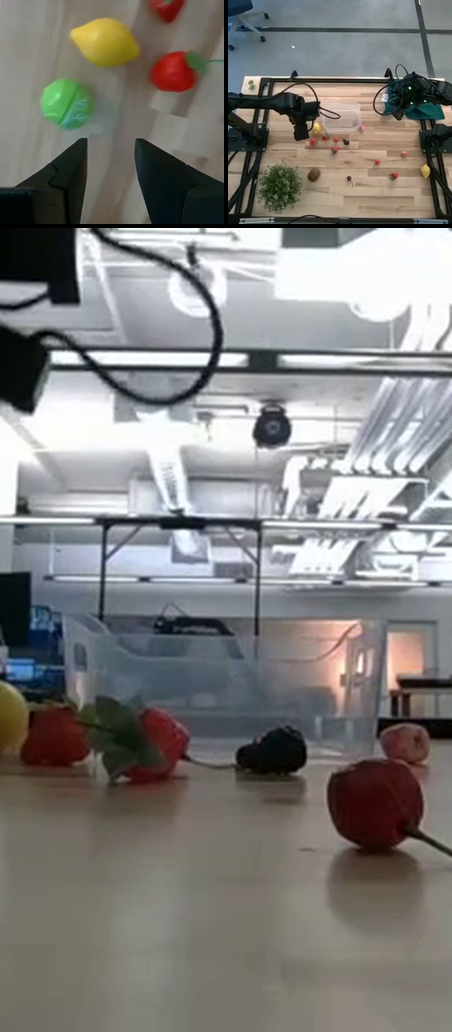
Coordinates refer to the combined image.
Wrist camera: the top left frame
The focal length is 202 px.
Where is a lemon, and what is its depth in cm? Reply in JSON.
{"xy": [105, 42], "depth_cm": 16.9}
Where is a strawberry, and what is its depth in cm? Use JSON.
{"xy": [173, 71], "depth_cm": 17.9}
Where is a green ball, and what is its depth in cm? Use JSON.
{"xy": [66, 103], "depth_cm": 18.4}
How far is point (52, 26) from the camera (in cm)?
20.4
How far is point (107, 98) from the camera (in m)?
0.222
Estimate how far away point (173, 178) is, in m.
0.067
